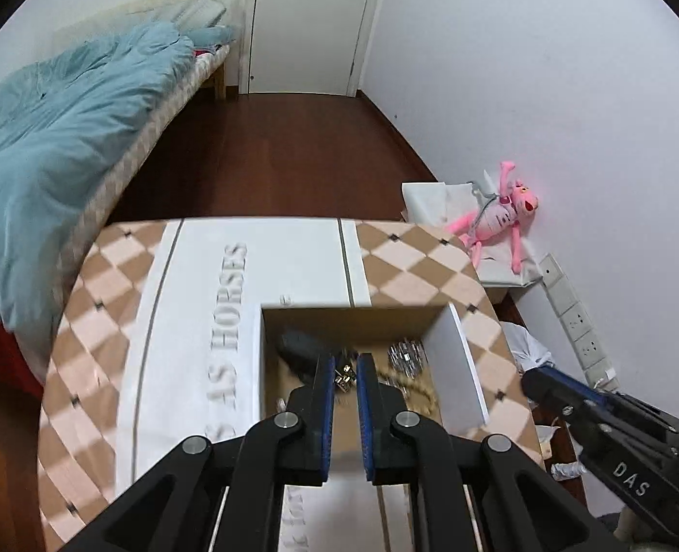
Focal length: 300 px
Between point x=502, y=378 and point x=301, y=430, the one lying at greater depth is point x=502, y=378.
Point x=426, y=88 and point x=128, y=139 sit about 132.3 centimetres from each other.
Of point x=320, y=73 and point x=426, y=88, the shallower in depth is point x=426, y=88.
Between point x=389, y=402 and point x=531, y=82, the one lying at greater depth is point x=531, y=82.
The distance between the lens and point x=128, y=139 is 47.2 centimetres.
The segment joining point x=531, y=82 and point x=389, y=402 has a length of 103.3 centimetres.
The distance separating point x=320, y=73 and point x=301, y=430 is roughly 245.5 centimetres.
